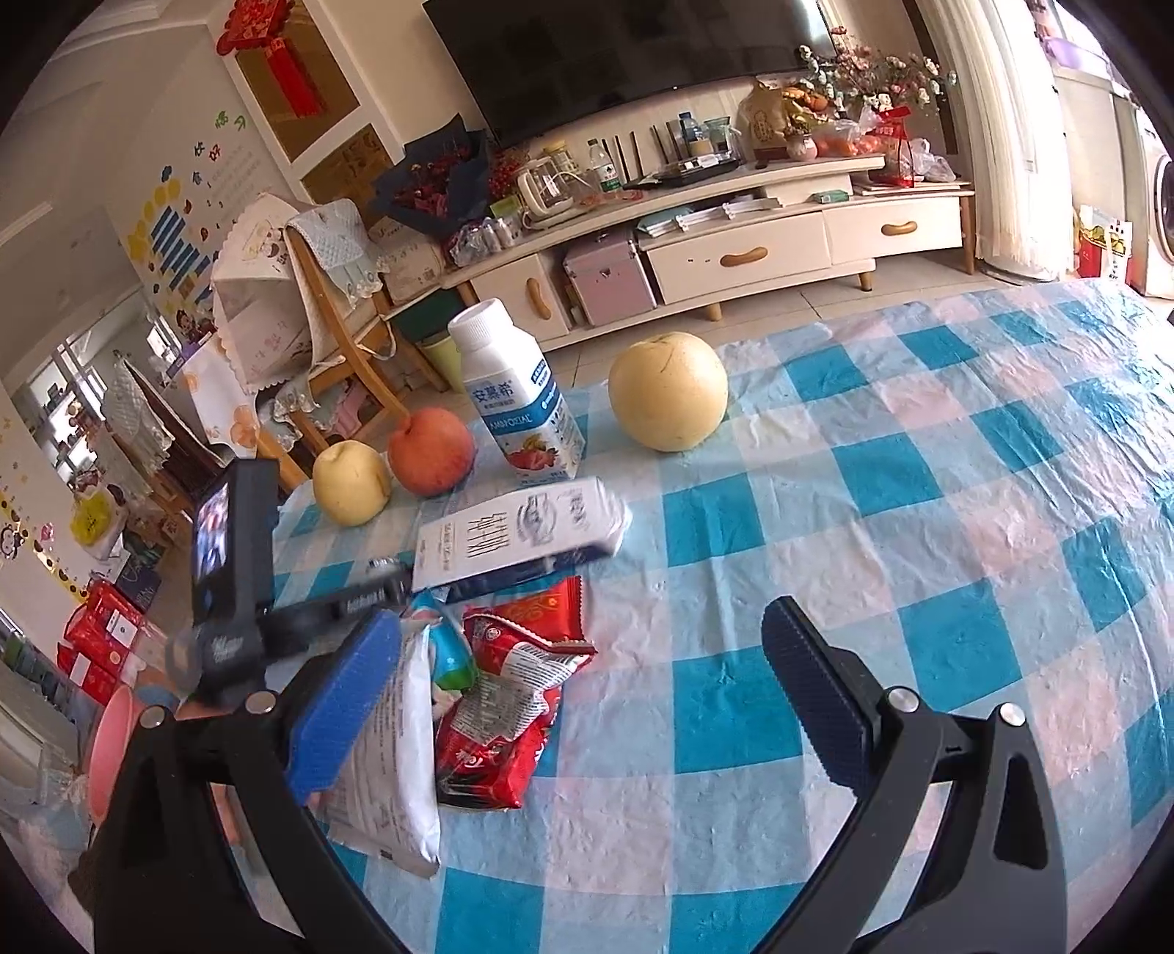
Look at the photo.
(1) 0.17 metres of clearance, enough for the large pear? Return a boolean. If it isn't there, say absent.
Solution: True
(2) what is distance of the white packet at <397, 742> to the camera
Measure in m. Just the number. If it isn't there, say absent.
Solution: 0.177
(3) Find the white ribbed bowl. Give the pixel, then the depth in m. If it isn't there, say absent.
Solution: absent
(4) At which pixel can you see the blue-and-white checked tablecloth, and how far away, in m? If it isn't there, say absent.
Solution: <918, 514>, 0.191 metres
